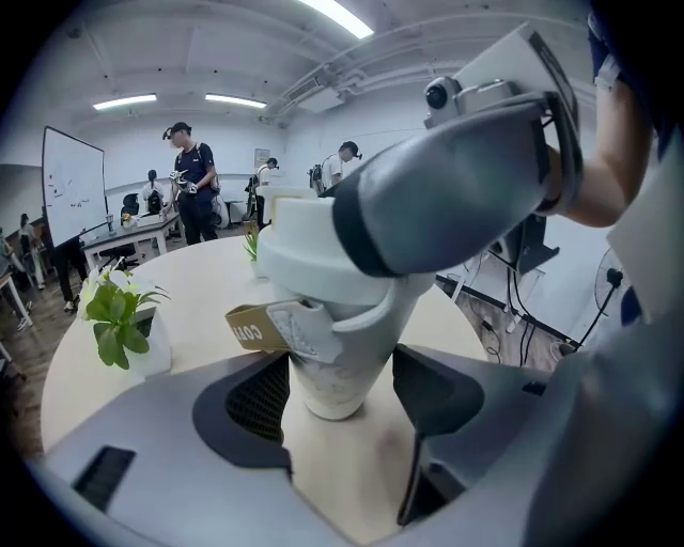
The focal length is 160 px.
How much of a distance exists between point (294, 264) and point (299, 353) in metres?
0.045

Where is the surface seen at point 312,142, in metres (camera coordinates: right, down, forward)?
(-0.681, -3.046, 3.218)

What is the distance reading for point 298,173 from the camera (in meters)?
3.800

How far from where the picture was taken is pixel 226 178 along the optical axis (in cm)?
323.1

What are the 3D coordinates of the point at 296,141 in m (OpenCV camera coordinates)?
(-1.200, -3.473, 3.577)

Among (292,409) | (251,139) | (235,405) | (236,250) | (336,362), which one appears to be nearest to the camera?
(235,405)

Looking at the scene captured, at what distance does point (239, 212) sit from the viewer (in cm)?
372.3

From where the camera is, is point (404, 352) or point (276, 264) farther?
point (404, 352)

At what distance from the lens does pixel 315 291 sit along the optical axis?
4.7 centimetres

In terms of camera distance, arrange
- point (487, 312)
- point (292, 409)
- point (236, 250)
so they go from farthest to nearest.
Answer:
point (487, 312)
point (236, 250)
point (292, 409)

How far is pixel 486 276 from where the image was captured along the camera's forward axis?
1617mm

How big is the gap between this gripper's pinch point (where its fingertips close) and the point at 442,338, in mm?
223

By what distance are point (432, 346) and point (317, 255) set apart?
0.881 ft

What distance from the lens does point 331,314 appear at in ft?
0.176

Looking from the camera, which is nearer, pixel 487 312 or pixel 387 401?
pixel 387 401

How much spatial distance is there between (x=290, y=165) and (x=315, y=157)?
1.150m

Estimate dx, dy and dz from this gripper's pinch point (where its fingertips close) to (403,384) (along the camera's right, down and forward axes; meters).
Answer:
(0.024, 0.006, -0.039)

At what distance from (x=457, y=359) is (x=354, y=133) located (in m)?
3.574

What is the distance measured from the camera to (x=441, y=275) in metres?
2.059

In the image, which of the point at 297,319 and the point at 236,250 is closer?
the point at 297,319

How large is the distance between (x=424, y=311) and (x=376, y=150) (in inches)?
116.78

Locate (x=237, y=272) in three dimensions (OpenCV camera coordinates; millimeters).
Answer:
(-276, 7, 388)

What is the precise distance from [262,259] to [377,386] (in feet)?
0.661

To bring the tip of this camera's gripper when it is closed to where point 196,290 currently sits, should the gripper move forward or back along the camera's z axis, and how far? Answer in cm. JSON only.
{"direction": "forward", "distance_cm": 18.6}

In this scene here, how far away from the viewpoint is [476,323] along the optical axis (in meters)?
1.367

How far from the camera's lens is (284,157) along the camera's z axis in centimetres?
407.7

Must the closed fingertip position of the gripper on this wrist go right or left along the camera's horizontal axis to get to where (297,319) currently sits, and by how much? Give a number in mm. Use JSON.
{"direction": "left", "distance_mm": 24}
